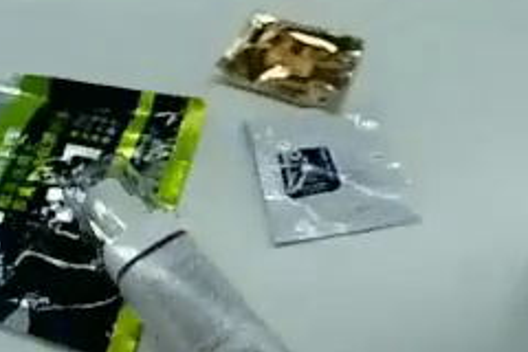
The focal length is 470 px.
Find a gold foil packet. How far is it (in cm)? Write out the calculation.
Pixel: (304, 64)
Endpoints: (232, 46), (353, 78)
Span in pixels = sqrt((353 - 232)^2 + (78 - 46)^2) = 125 px
Physical span: about 6.4 cm
Distance = focal length * physical span / span in pixels = 470 * 6.4 / 125 = 24.1 cm
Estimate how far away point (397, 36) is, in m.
0.256
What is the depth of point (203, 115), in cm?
20.2
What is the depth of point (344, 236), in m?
0.182
